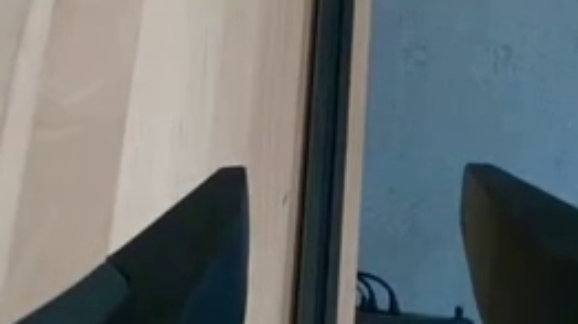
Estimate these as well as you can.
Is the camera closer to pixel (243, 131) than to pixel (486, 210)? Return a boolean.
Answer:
false
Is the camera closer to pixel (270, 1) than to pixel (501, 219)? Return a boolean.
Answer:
false
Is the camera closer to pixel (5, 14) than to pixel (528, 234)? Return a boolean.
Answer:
false
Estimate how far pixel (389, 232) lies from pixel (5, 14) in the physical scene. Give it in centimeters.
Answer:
99.4 centimeters
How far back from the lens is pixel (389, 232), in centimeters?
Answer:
128.9 centimeters
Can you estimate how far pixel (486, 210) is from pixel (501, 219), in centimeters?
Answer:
0.6 centimeters
